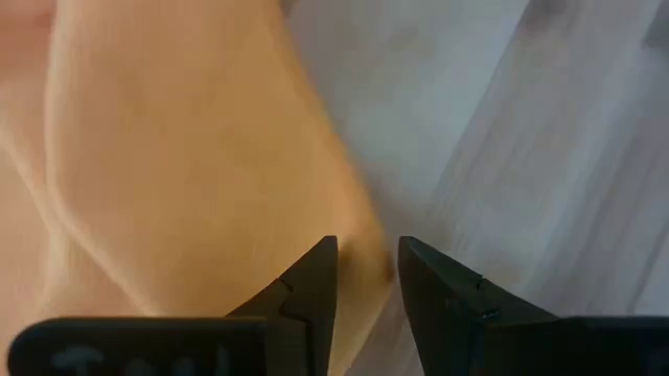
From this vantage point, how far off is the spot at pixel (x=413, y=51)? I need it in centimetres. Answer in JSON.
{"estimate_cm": 13.8}
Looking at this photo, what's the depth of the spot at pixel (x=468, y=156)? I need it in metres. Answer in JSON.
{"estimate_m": 0.130}
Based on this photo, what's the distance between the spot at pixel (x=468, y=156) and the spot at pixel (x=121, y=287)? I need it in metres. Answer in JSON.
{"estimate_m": 0.141}
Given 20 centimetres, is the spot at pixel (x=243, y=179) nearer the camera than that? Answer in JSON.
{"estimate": true}
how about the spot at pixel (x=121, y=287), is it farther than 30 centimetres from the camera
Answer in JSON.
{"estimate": false}
